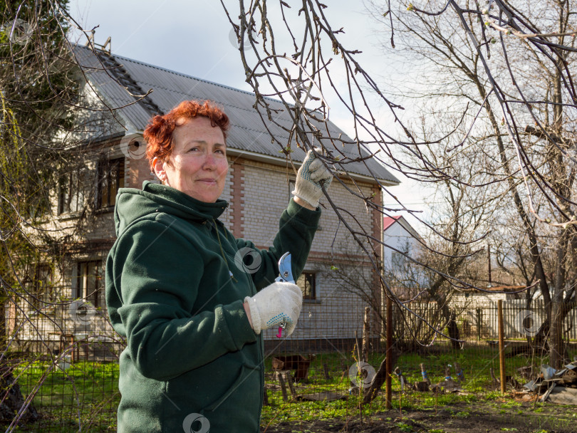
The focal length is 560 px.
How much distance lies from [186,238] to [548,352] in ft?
31.8

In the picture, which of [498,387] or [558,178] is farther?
[498,387]

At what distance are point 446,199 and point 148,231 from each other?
36.4ft

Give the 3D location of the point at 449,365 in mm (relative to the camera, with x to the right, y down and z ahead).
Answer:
(2882, 2666, 9922)

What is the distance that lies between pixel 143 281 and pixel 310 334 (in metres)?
5.83

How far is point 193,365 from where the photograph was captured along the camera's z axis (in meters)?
1.66

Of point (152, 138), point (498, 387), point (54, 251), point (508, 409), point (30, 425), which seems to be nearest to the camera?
point (152, 138)

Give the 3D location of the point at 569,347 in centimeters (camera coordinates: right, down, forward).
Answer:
(709, 330, 1402)

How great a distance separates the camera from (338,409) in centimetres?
714

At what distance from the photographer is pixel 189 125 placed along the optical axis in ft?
7.00

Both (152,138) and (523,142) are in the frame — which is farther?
(523,142)

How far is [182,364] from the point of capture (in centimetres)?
165

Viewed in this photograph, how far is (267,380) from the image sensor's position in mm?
8969

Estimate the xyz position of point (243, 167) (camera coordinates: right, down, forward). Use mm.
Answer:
(-1217, -1333, 15180)

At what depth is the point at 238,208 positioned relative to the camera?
585 inches

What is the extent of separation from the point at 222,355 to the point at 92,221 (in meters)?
13.3

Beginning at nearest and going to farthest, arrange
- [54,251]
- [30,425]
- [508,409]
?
1. [30,425]
2. [508,409]
3. [54,251]

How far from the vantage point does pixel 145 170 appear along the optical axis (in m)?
13.3

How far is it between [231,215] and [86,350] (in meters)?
9.17

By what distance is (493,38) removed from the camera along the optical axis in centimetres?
172

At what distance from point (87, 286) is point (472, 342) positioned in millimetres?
9326

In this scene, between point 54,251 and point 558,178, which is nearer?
point 558,178

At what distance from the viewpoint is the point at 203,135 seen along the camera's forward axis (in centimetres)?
213
